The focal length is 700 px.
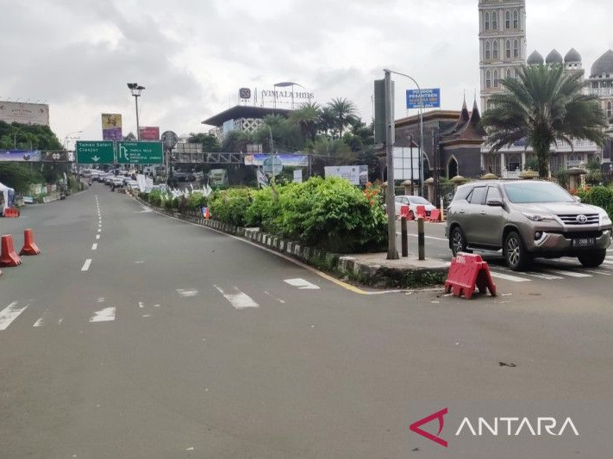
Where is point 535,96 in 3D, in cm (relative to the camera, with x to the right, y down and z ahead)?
(1146, -664, 3531)

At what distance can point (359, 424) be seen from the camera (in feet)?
15.5

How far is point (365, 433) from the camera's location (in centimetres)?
456

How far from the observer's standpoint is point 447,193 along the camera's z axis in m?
45.8

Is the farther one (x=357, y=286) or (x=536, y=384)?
(x=357, y=286)

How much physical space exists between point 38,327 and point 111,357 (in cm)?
236

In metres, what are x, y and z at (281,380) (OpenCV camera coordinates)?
(-0.21, 1.27, 5.90)

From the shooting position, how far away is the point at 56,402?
17.9 ft

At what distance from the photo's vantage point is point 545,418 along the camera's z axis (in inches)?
187

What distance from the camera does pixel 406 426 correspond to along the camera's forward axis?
4691 mm

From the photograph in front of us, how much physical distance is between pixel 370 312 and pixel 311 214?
5410 millimetres

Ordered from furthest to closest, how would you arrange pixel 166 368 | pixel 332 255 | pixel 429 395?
pixel 332 255 > pixel 166 368 > pixel 429 395

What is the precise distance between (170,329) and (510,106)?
101 ft

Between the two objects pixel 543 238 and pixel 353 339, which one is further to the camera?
pixel 543 238

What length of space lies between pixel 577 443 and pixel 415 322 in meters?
4.06

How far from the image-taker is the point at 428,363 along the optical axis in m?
6.30

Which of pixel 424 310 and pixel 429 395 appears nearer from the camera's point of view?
pixel 429 395

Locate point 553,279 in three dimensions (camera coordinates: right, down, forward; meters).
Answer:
(4.11, 0.83, 11.77)

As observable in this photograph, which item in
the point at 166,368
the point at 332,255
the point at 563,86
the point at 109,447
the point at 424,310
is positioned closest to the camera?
the point at 109,447

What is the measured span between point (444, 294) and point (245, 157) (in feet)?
219

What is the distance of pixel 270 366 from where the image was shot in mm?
6399

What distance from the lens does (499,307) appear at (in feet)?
30.4

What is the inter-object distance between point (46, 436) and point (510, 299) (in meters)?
6.93
